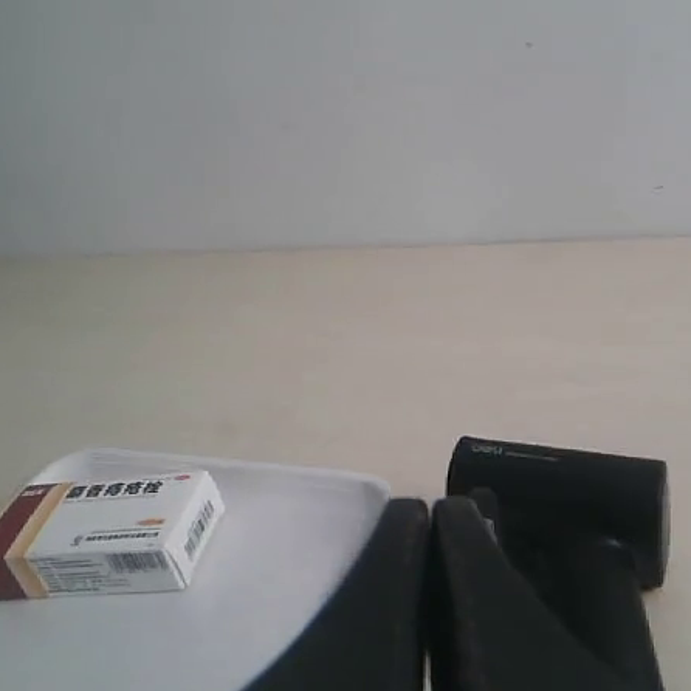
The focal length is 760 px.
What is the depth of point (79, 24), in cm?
67.2
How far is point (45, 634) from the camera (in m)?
0.397
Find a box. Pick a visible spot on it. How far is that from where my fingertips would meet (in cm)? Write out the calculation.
Where the fingertips would meet: at (422, 544), depth ≈ 12.0 cm
Box: at (123, 535), depth ≈ 39.8 cm
Forward = object depth − fingertip depth = 39.8 − 12.0 = 27.8 cm
Right of the fingertips ≈ -15.6 cm
Down from the fingertips ≈ 6.8 cm
Total distance = √(forward² + right² + down²) = √(27.8² + (-15.6)² + 6.8²) = 32.6 cm
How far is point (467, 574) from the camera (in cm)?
9.1
